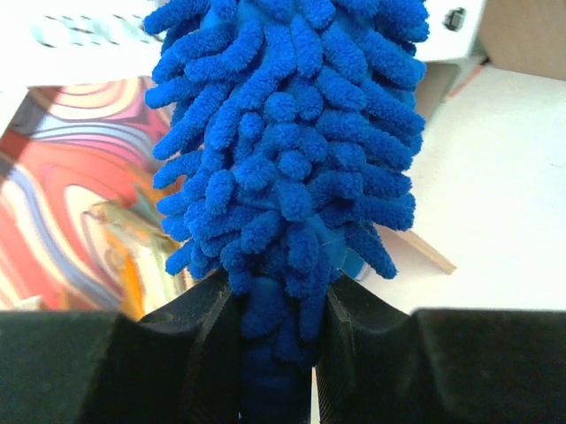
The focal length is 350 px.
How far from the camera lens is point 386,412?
0.053 meters

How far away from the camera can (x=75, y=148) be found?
49.6 centimetres

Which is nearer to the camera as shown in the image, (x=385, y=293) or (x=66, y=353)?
(x=66, y=353)

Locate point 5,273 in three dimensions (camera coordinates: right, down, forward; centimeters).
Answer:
(-39.4, 8.8, 48.8)

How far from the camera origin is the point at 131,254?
0.343 meters

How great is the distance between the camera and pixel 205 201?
98 millimetres

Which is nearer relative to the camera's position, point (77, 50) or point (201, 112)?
point (201, 112)

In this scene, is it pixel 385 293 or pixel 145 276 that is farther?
pixel 385 293

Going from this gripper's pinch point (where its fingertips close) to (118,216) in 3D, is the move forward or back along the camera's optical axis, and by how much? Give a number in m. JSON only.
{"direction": "forward", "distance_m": 0.265}

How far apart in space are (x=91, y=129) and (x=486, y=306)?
556mm

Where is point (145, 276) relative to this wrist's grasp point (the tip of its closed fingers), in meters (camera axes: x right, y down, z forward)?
(-0.131, 0.044, 0.185)

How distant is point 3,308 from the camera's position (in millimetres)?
497

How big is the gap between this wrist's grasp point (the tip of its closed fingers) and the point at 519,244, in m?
0.326

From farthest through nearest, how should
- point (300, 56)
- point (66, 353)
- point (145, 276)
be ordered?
point (145, 276) > point (300, 56) > point (66, 353)

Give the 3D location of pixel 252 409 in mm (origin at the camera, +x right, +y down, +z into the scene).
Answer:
(-10, 63, 109)

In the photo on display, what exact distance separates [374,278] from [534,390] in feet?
1.492

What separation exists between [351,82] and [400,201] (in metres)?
0.038

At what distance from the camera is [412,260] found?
43.8cm

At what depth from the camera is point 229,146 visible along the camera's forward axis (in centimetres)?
10.1

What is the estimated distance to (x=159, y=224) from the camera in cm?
36.8

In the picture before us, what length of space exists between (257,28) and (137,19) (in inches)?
2.49

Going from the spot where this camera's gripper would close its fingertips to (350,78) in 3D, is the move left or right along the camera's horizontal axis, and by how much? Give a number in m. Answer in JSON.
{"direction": "right", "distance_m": 0.020}

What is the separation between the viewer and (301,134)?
0.312 ft

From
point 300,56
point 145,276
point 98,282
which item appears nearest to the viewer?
point 300,56

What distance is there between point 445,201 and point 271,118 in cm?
40.4

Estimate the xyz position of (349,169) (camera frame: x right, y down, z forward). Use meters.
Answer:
(0.018, -0.012, 0.096)

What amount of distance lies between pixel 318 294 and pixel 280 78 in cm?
6.1
